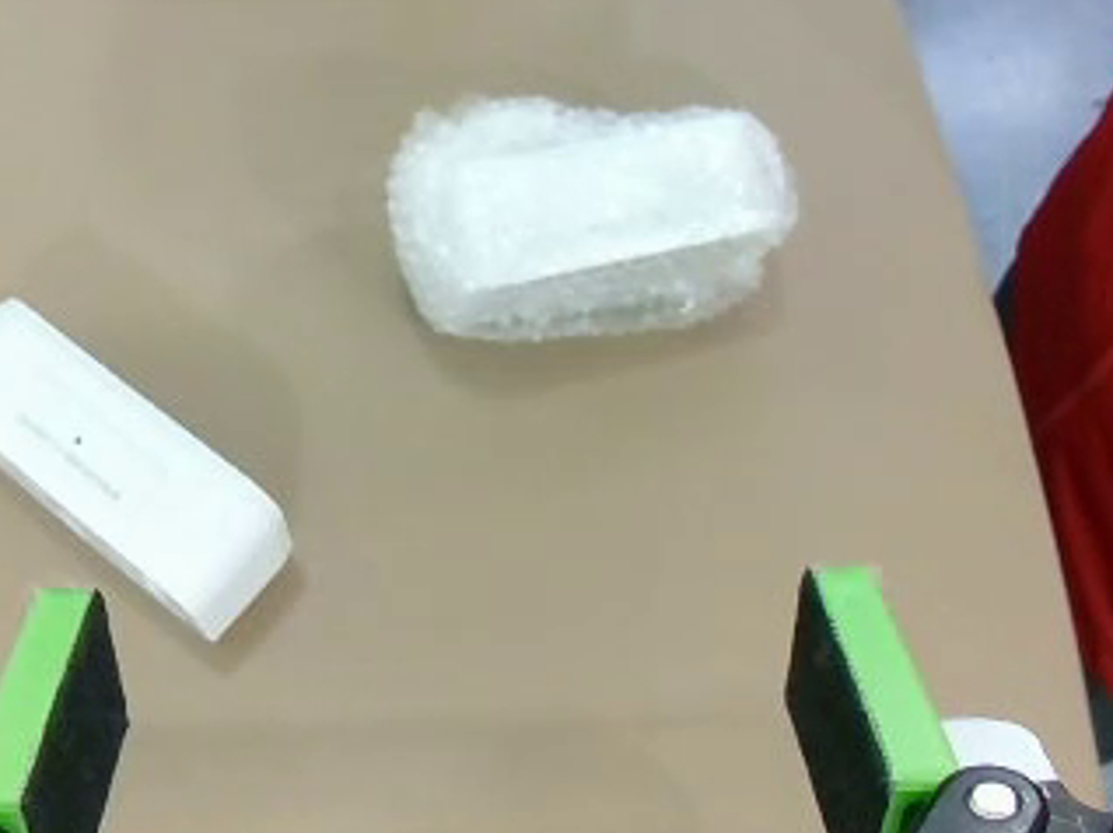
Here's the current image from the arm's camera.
If I exchange the positions of the wrapped clock near (586, 222) and the unwrapped clock near (106, 463), which way does the unwrapped clock near (106, 463) travel in this photo, right or left?
a) right b) left
=> a
Which way, left or right, should the view swing so the shot moves off the unwrapped clock near (106, 463) and onto the wrapped clock near (586, 222)?
a) left b) right
=> b
